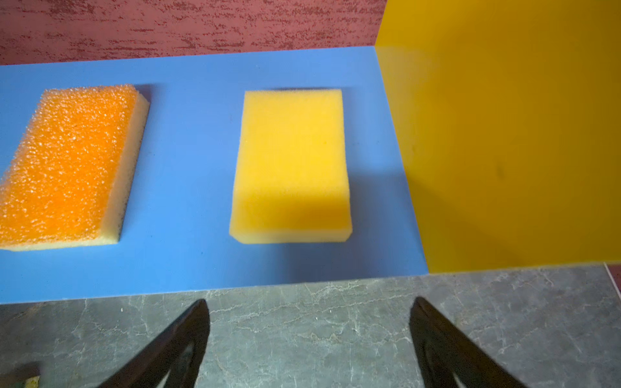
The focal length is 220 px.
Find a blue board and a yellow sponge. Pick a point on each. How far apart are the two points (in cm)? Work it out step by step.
Blue board: pixel (178, 251), depth ≈ 14.7 cm
Yellow sponge: pixel (292, 183), depth ≈ 13.1 cm
Difference across the image ≈ 8.8 cm
Depth difference = 14.7 − 13.1 = 1.6 cm
Total distance = √(difference across the image² + depth difference²) = √(8.8² + 1.6²) = 8.9 cm
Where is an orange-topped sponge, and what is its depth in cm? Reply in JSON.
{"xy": [65, 186], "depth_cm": 14.2}
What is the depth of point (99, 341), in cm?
25.2
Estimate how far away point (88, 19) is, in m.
0.33
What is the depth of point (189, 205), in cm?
15.8
